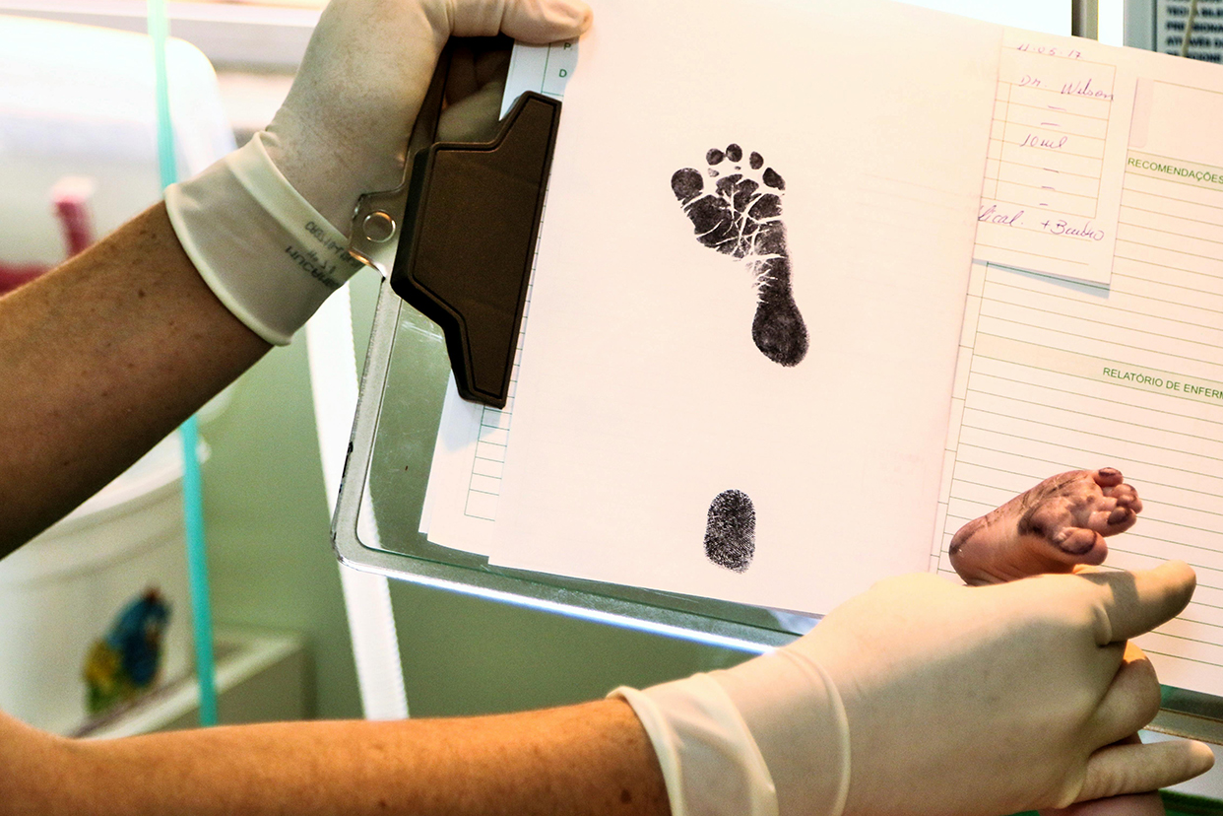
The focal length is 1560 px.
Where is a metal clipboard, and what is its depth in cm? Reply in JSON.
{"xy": [421, 399], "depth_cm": 52.0}
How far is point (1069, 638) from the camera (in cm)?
45.4
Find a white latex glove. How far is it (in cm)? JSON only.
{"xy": [346, 125], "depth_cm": 53.0}
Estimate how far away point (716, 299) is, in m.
0.506
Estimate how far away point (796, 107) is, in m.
0.514
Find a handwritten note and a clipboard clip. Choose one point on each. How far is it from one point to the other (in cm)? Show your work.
Handwritten note: at (1055, 158), depth ≈ 51.7 cm
Clipboard clip: at (469, 194), depth ≈ 50.4 cm
Offset across the image ≈ 19.2 cm
Depth offset = 51.7 − 50.4 = 1.3 cm
Total distance = √(offset across the image² + depth offset²) = √(19.2² + 1.3²) = 19.2 cm
